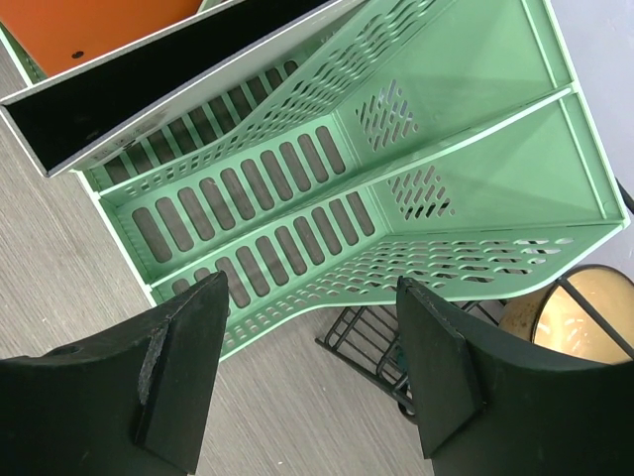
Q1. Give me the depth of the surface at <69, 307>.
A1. 36.0 cm

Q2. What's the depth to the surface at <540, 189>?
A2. 25.1 cm

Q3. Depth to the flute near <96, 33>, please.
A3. I don't see any flute in this image.

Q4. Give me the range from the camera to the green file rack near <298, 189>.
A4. 43.1 cm

